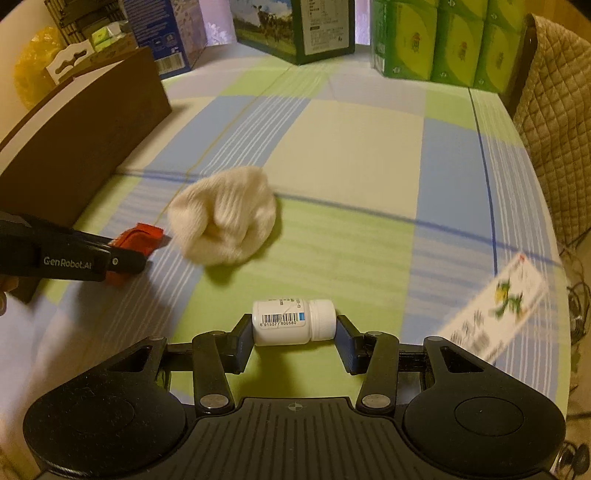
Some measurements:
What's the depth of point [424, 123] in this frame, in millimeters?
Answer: 280 millimeters.
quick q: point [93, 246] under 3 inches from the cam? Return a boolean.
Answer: False
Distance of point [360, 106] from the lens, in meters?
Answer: 0.303 meters.
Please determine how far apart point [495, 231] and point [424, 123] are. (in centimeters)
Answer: 16.2 centimeters.
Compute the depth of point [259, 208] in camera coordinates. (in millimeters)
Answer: 195 millimeters.
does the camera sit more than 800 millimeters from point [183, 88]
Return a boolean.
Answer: False
